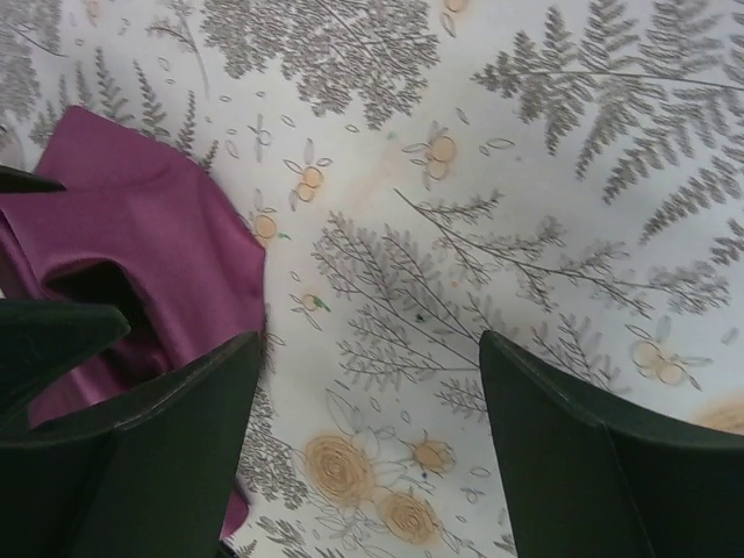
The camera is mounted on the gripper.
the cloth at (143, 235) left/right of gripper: left
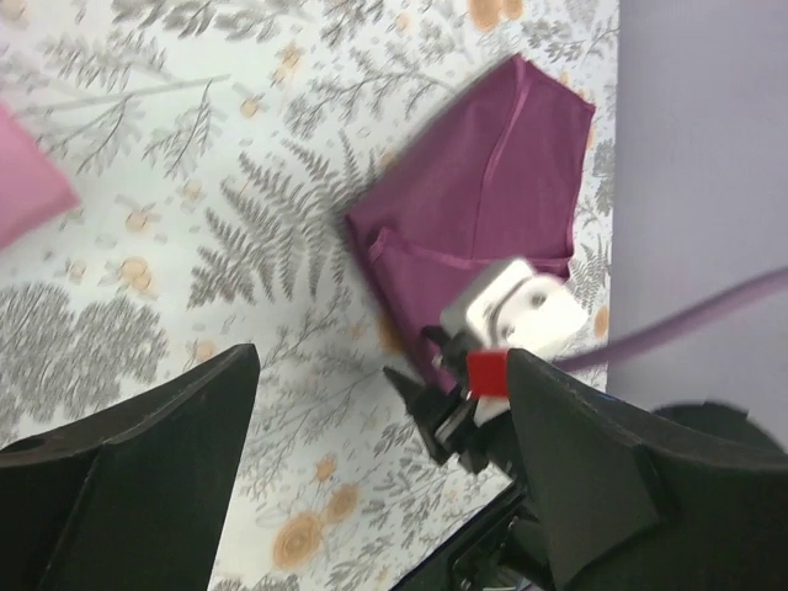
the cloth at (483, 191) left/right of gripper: right
